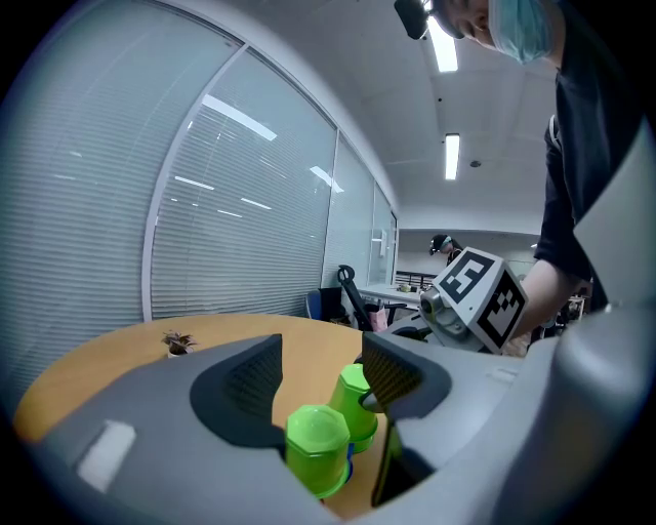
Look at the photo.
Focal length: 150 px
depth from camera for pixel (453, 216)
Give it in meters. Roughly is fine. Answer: The depth is 3.30 meters.
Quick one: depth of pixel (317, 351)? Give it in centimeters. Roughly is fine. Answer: Estimated at 44 centimeters.
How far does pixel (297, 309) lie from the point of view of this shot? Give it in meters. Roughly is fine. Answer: Approximately 1.06 meters.
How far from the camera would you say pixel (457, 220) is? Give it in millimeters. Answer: 3248 millimeters or so.
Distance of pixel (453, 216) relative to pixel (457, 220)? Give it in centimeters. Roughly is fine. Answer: 15 centimeters or so.
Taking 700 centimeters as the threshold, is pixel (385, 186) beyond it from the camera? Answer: no
